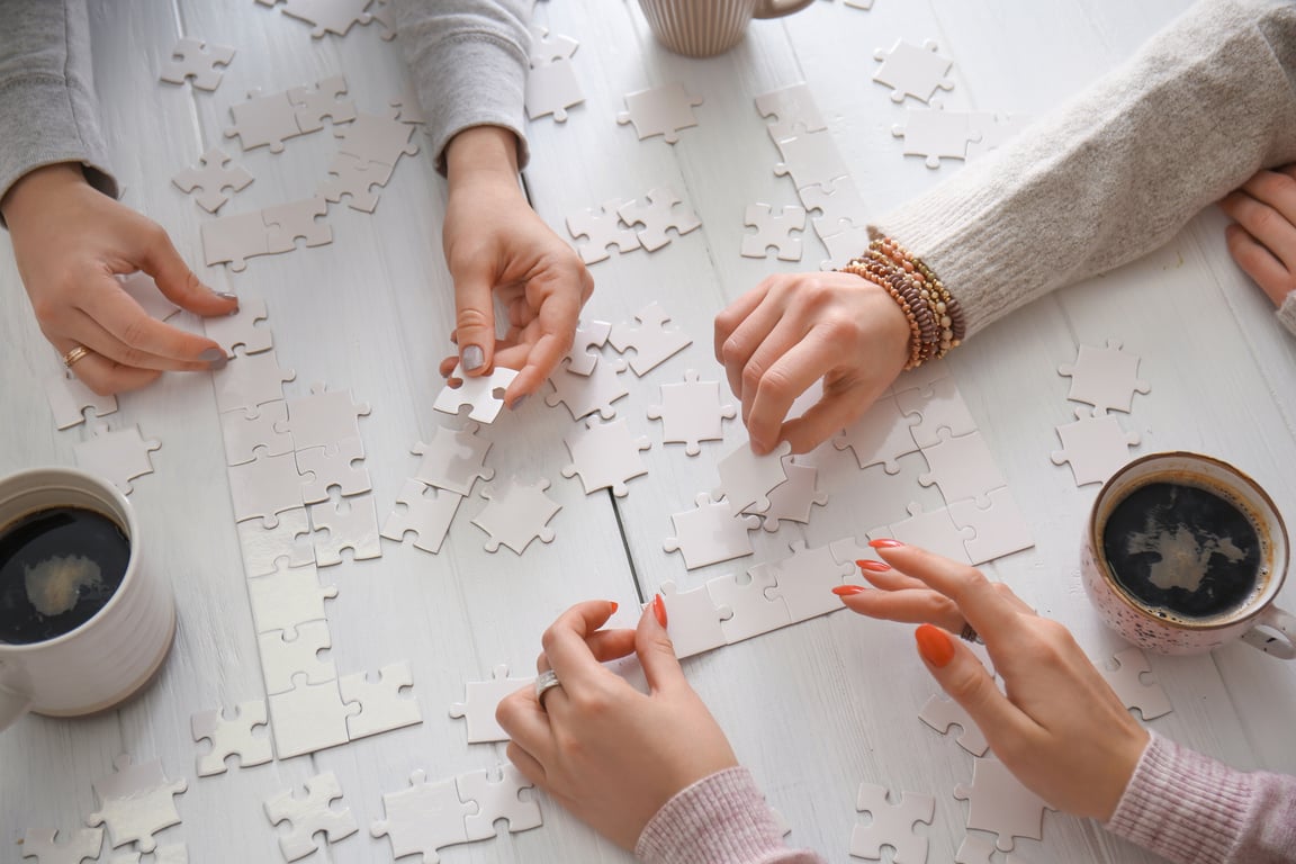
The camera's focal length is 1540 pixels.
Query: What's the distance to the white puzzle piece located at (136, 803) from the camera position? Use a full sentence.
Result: The depth at the white puzzle piece located at (136, 803) is 0.691 meters.
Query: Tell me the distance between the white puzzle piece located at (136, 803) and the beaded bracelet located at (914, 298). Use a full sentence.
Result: The white puzzle piece located at (136, 803) and the beaded bracelet located at (914, 298) sit about 0.433 meters from each other.
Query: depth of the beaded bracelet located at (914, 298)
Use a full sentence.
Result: In camera coordinates, the beaded bracelet located at (914, 298) has a depth of 0.755 meters.
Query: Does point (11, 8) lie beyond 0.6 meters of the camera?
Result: yes
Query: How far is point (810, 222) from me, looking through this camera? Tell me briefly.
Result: The photo places point (810, 222) at a depth of 0.813 meters.
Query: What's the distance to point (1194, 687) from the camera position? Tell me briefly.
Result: The distance between the lens and point (1194, 687) is 0.702 meters.
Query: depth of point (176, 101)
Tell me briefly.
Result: The distance between the lens and point (176, 101) is 0.856 meters.
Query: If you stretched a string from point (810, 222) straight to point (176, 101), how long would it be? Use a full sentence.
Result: In the real scene, point (810, 222) and point (176, 101) are separated by 0.358 meters, point to point.
